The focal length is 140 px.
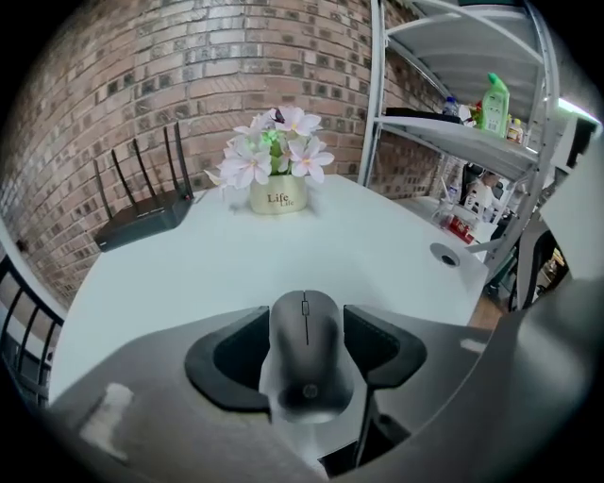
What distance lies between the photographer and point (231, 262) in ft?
0.589

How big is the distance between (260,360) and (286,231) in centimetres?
18.5

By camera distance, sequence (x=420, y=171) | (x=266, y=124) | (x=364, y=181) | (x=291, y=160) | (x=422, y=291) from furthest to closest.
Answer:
(x=420, y=171) → (x=364, y=181) → (x=291, y=160) → (x=266, y=124) → (x=422, y=291)

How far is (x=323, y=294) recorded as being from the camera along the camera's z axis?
0.125m

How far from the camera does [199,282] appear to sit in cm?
15.0

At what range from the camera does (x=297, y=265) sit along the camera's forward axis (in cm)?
18.0

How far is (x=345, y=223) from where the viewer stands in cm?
26.4

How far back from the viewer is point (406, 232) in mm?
246

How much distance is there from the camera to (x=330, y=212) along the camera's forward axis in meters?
0.297

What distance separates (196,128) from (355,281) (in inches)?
22.36

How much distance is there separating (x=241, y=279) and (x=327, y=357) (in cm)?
12.4

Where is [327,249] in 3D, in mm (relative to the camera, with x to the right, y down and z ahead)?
(33, 19, 206)

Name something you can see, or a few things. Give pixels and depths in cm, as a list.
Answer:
- dark grey mouse (307,349): 9.6 cm

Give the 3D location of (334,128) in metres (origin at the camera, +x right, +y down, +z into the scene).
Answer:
(0.117, -0.422, 0.474)

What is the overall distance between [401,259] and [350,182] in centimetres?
38.1

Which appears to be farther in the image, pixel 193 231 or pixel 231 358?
pixel 193 231

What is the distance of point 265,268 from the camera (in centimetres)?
17.5

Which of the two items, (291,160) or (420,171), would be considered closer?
(291,160)
